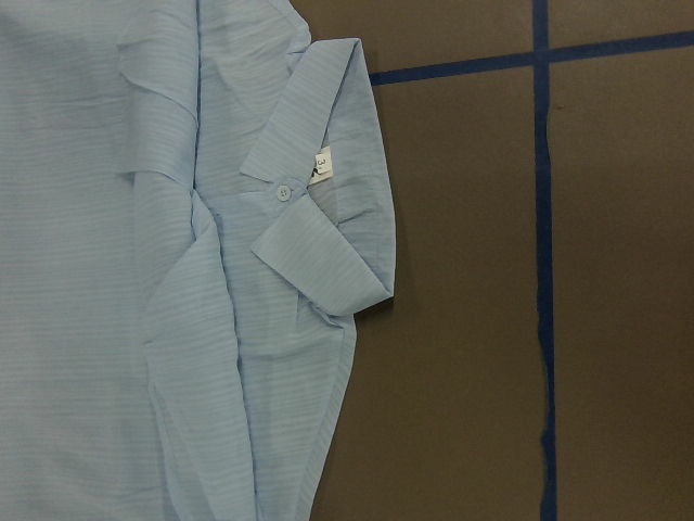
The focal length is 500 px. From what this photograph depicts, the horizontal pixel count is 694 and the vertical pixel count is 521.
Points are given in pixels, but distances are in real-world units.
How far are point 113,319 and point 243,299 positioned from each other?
0.399ft

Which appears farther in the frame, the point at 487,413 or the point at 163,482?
the point at 163,482

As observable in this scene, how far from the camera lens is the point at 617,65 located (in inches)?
13.06

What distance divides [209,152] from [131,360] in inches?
7.20

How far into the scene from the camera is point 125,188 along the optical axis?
436 millimetres

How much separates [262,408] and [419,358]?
12.3 centimetres

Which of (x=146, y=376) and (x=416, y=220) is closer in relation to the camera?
(x=416, y=220)

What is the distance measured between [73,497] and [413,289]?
32.5 cm

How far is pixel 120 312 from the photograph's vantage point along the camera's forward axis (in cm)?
42.0

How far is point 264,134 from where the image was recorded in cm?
40.3

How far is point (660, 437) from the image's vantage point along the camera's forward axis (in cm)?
30.0

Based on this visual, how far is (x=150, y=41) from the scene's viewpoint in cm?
44.6

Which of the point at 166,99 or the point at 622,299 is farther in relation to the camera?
the point at 166,99

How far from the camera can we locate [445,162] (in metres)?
0.36

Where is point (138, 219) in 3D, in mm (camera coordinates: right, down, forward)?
(-172, -32, 411)

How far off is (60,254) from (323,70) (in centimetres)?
28.4

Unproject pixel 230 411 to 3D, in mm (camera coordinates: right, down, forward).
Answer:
(-86, 111, 365)

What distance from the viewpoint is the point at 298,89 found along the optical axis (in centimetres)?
39.6

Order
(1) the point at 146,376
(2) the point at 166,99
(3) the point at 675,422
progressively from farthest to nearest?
(2) the point at 166,99
(1) the point at 146,376
(3) the point at 675,422

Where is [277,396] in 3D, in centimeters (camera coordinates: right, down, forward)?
(-5.3, 10.2, 37.2)

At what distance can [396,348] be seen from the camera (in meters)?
0.35

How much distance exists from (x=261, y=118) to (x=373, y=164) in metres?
0.11

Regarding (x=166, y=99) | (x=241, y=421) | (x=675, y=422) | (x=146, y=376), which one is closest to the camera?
(x=675, y=422)
